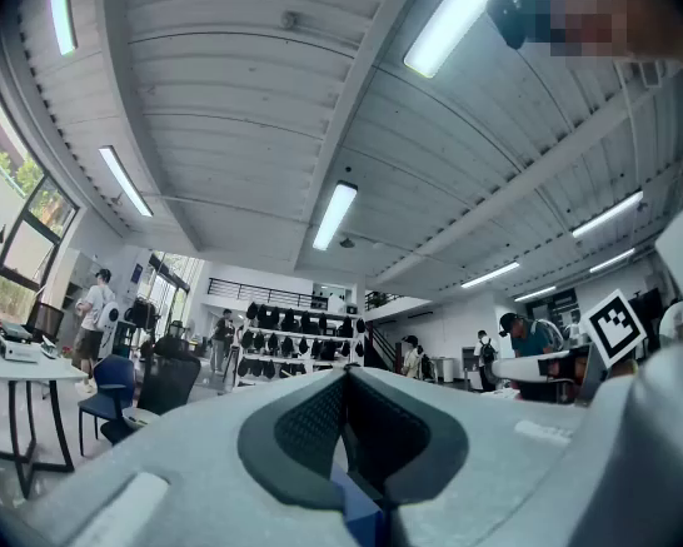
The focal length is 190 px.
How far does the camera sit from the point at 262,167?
1773 mm

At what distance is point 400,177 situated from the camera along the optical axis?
1826 mm

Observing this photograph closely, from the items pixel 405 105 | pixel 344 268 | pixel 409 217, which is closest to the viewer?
pixel 405 105

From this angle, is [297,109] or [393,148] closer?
[297,109]

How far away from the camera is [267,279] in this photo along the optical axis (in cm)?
664.4

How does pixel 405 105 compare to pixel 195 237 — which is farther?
pixel 195 237

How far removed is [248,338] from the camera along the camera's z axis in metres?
2.598

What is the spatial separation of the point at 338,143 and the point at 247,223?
1.865 m

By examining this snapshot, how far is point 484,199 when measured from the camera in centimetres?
192.5

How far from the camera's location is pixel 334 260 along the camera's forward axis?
3674 mm

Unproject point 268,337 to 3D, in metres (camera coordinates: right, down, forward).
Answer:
(-1.162, 1.007, 2.815)

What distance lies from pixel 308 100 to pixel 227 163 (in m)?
1.106

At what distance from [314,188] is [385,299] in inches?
199.88

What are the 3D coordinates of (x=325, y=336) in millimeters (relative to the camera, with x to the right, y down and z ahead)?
(-267, 1052, 3081)

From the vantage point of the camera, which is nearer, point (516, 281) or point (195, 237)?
point (195, 237)

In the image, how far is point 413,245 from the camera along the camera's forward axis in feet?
9.881

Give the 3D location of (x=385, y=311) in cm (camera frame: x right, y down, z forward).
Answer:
(147.7, 125.7, 612.7)

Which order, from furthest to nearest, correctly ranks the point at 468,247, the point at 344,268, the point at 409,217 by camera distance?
the point at 344,268 → the point at 468,247 → the point at 409,217

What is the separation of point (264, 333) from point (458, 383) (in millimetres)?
5515

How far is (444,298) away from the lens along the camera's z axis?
4863 millimetres

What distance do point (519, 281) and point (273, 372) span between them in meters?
6.243

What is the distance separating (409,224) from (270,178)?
1884 millimetres

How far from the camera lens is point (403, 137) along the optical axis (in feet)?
4.663
